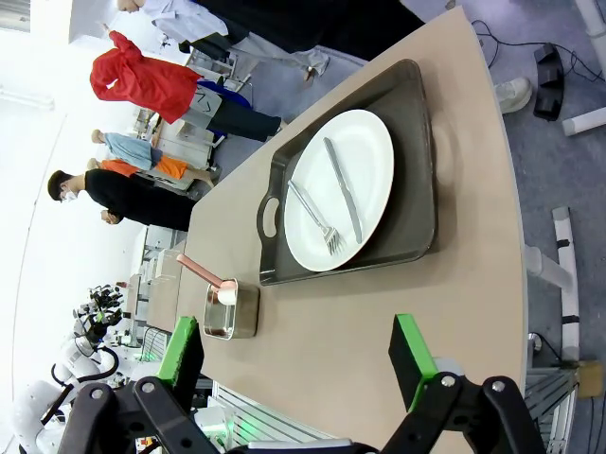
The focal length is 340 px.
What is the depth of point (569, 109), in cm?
96.2
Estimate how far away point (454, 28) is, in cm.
39.6
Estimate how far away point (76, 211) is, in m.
4.507
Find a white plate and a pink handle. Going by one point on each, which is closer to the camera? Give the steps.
White plate: pixel (361, 137), depth ≈ 50.1 cm
Pink handle: pixel (182, 257), depth ≈ 67.9 cm
Compare the depths: 50.1 < 67.9
Closer: white plate
